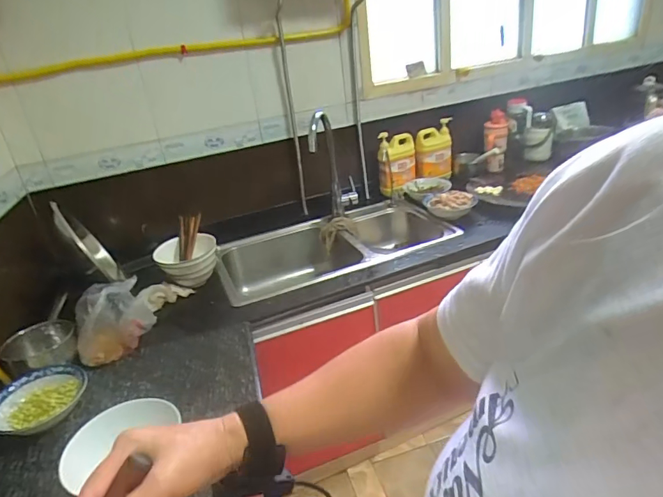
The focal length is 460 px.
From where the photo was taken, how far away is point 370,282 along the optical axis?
131.3 centimetres

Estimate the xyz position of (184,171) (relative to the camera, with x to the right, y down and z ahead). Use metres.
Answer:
(-0.498, -0.262, 1.562)

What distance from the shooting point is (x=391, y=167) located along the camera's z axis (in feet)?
5.879

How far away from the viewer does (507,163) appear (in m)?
2.016

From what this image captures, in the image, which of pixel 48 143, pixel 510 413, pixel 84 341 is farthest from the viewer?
pixel 48 143

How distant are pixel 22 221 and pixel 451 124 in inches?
61.75

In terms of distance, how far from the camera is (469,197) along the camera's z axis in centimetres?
162.2

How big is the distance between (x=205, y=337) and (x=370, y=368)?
0.814m

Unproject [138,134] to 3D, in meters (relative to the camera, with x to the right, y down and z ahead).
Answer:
(-0.656, -0.388, 1.565)

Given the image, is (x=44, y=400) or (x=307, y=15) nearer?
(x=44, y=400)

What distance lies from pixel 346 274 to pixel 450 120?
93.9 cm

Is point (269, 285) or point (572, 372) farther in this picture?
point (269, 285)

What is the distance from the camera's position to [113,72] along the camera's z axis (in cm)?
126.1

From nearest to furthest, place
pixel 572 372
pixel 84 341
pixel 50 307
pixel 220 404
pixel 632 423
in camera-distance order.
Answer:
pixel 632 423
pixel 572 372
pixel 220 404
pixel 84 341
pixel 50 307

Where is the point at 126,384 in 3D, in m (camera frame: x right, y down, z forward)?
(-0.449, 0.299, 1.009)

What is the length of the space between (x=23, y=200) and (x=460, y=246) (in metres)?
1.325

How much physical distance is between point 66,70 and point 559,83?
1919 millimetres

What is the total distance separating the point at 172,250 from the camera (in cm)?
136.4

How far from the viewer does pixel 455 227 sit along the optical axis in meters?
1.536

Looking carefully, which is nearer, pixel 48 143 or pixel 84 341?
pixel 84 341

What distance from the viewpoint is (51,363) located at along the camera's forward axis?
1015mm

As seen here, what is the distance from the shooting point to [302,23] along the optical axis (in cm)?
144.6

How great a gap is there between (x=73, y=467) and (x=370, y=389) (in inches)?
21.75
